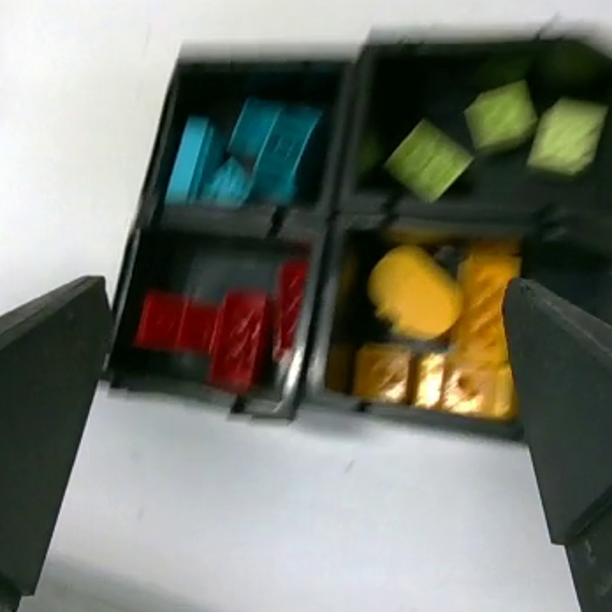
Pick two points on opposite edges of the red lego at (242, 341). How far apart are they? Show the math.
Real span ≈ 3.6 cm
Edges: (213, 337), (263, 345)
Apparent span = √((263 - 213)² + (345 - 337)²) = 51 px
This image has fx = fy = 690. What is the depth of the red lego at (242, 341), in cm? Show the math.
Distance = focal length × real span / apparent span = 690 × 3.6 / 51 = 48.7 cm
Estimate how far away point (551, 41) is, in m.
0.424
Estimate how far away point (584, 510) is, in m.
0.103
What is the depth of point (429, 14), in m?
0.543
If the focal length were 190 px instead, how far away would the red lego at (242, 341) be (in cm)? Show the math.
Distance = focal length × real span / apparent span = 190 × 3.6 / 51 = 13.4 cm
